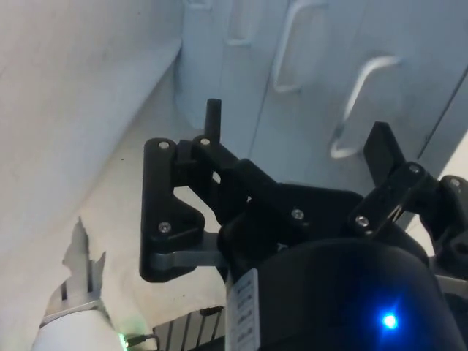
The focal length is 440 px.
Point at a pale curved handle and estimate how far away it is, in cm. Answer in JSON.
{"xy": [296, 18], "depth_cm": 30.0}
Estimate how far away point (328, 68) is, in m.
0.299
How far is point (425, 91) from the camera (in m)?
0.234
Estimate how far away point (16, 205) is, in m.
0.545
